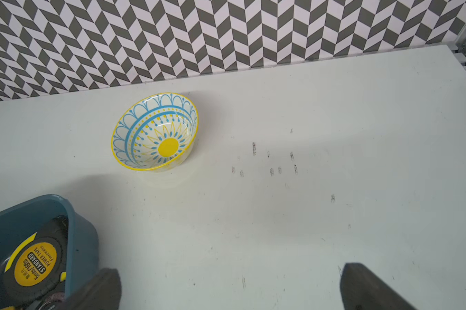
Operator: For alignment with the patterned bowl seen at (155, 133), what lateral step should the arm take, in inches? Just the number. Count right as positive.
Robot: -3.6
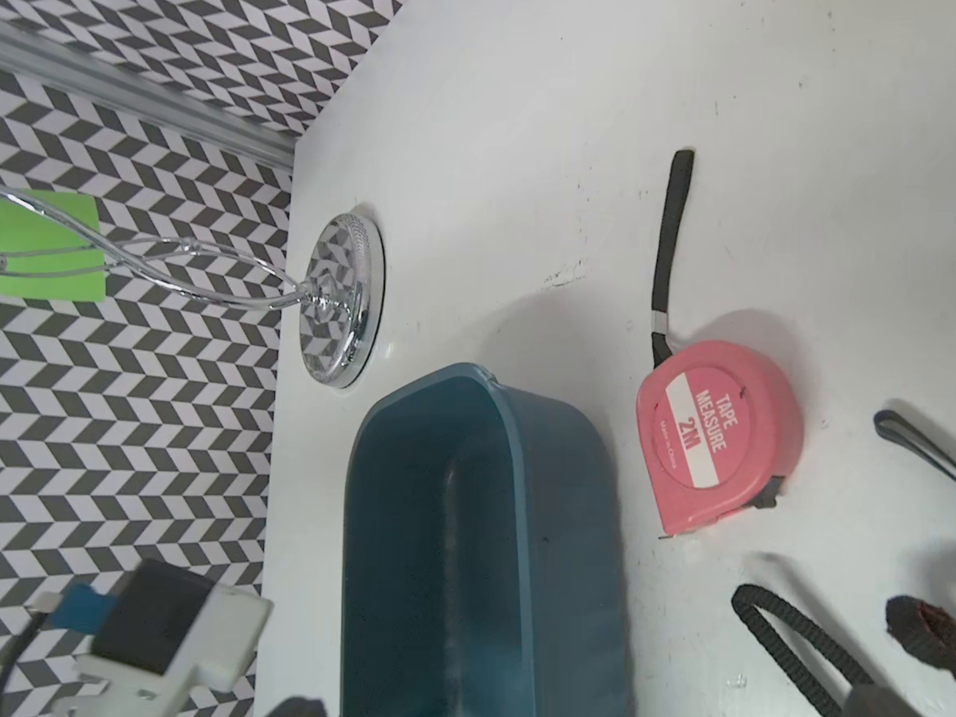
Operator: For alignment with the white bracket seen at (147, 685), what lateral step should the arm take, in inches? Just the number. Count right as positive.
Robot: -5.2
